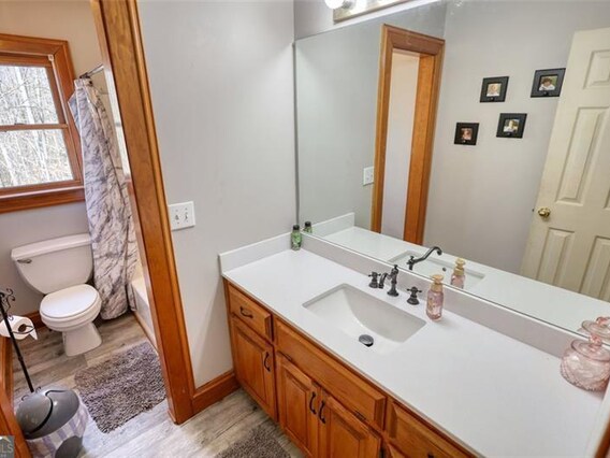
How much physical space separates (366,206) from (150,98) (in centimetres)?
118

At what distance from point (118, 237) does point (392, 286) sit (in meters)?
2.15

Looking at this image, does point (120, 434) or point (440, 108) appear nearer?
point (440, 108)

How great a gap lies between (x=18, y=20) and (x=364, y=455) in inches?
127

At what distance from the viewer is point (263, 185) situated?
1.75 meters

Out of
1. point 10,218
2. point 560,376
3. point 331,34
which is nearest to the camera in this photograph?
point 560,376

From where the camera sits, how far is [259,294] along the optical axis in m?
1.47

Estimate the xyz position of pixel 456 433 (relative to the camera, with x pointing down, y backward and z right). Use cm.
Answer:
(52, -82, 38)

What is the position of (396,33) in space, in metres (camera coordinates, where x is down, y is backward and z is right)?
(-0.86, -1.42, 0.40)

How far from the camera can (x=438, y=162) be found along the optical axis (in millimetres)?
1390

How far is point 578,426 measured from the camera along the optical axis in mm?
854

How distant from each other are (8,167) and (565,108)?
3.31 m

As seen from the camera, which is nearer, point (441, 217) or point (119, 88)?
point (119, 88)

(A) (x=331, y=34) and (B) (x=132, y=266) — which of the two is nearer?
(A) (x=331, y=34)

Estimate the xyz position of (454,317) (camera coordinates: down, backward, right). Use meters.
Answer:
(0.36, -1.30, 0.60)

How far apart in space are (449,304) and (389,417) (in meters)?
0.55

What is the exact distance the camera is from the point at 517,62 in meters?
1.12

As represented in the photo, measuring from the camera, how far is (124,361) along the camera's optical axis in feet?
7.13

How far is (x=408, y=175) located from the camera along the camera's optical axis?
154 centimetres

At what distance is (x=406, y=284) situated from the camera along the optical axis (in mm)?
1479

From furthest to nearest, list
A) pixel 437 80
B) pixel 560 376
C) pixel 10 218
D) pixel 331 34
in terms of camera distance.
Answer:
pixel 10 218, pixel 331 34, pixel 437 80, pixel 560 376

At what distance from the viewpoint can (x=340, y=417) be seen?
3.85 ft

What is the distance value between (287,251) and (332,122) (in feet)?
2.64
